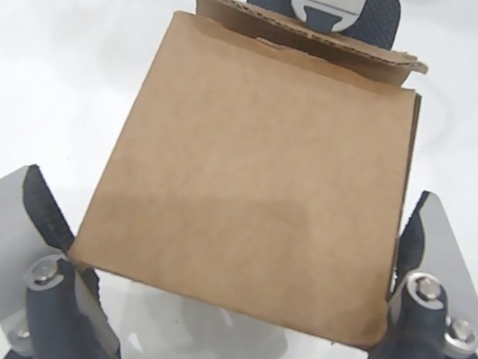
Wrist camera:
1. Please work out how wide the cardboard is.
8 cm
